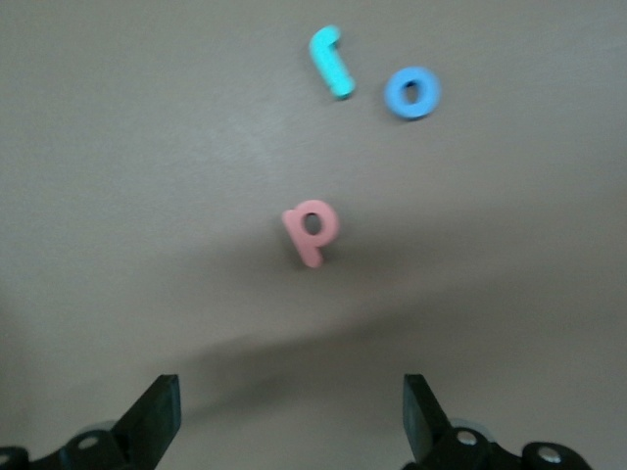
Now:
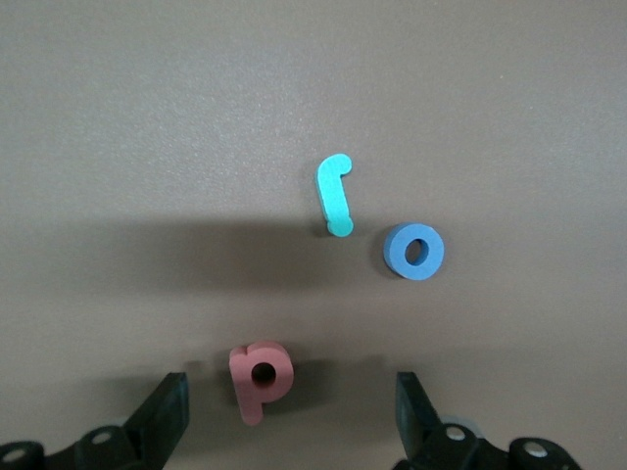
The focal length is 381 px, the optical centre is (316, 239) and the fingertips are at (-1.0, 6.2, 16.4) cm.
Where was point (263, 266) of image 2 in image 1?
[288, 139]
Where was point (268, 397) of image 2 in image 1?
[321, 241]
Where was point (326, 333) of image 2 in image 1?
[356, 183]
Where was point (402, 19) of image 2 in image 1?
out of view
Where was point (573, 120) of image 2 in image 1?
out of view
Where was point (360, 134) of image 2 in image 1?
[337, 3]
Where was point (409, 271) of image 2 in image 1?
[411, 111]
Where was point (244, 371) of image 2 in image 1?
[296, 222]
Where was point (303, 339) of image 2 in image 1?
[338, 193]
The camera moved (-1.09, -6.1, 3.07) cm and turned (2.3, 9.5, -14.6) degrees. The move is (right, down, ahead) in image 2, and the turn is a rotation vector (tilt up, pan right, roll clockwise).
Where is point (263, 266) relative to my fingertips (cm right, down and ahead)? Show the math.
Same point in image 1: (288, 139)
Lens distortion: small
Without the rotation = (288, 139) rotated by (-2.3, -9.5, 14.6) degrees = (249, 141)
Parallax in y = 141 - 266 = -125 px
Pixels from centre = 141 - 239 = -98 px
Depth = (focal length * move down - pixels from centre * move ahead) / parallax = (381 * (-6.1) - (-98) * 3.07) / (-125) = (-2324.1 - (-300.86)) / (-125) = -2023.24 / (-125) = 16.2 cm
Right of the camera = (x - centre x) * depth / focal length = (263 - 316) * 16.2 / 381 = -2.3 cm
Down from the camera = (y - centre y) * depth / focal length = (266 - 239) * 16.2 / 381 = 1.1 cm
Offset = (right, down, depth) - fingertips = (-2.3, 1.1, 16.2) - (-1.0, 6.2, 16.4) = (-1.3, -5.1, -0.2) cm
Is that point where the fingertips would close? no
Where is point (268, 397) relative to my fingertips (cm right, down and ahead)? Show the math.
Same point in image 1: (321, 241)
Lens distortion: small
Without the rotation = (321, 241) rotated by (-2.3, -9.5, 14.6) degrees = (255, 249)
Parallax in y = 249 - 397 = -148 px
Pixels from centre = 249 - 239 = 10 px
Depth = (focal length * move down - pixels from centre * move ahead) / parallax = (381 * (-6.1) - 10 * 3.07) / (-148) = (-2324.1 - 30.7) / (-148) = -2354.8 / (-148) = 15.9 cm
Right of the camera = (x - centre x) * depth / focal length = (268 - 316) * 15.9 / 381 = -2.0 cm
Down from the camera = (y - centre y) * depth / focal length = (397 - 239) * 15.9 / 381 = 6.6 cm
Offset = (right, down, depth) - fingertips = (-2.0, 6.6, 15.9) - (-1.0, 6.2, 16.4) = (-1.0, 0.4, -0.5) cm
Is that point where the fingertips would close? yes
